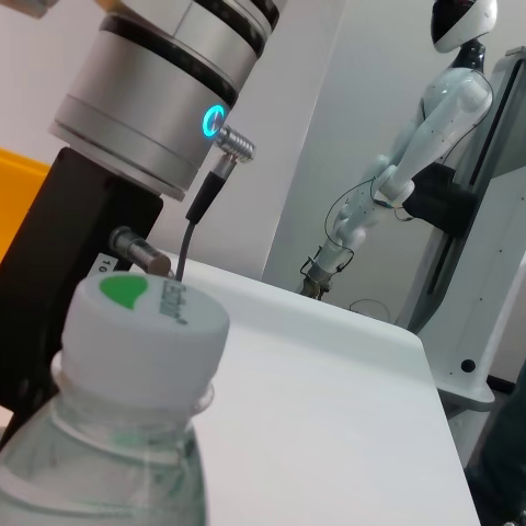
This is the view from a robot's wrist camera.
### Checking: how far is the yellow bin near x=0, y=181 from the cap near x=145, y=336 in millimeters?
420 mm

### the cap near x=145, y=336 how wide
[millimeters]
31 mm

